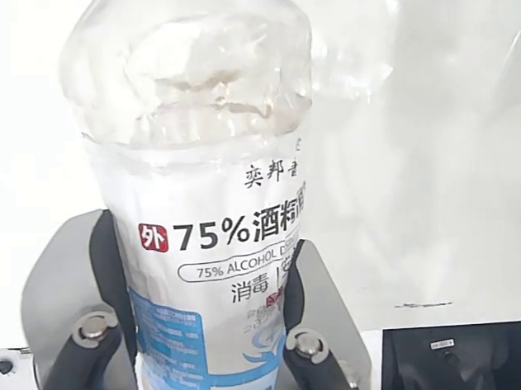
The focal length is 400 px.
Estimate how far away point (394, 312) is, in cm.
26.0
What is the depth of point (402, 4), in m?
0.185
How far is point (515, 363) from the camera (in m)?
0.686
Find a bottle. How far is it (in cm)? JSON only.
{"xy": [186, 63], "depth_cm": 8.2}
